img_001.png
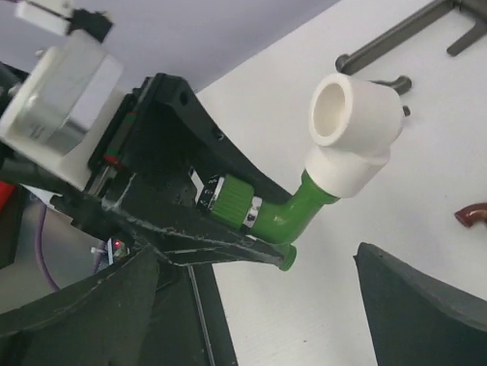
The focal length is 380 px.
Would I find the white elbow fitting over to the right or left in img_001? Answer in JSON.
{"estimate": "right"}

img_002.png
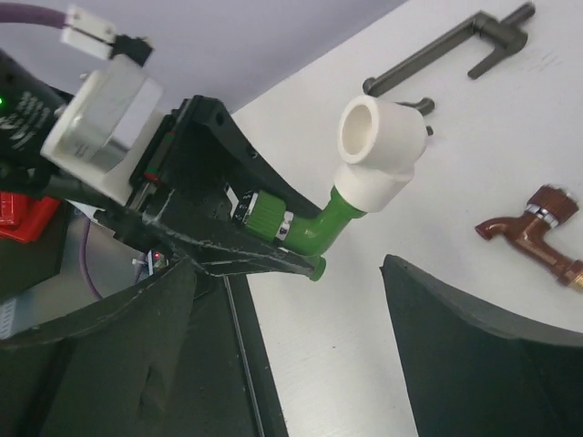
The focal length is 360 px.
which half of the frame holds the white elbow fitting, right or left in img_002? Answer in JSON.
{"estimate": "right"}

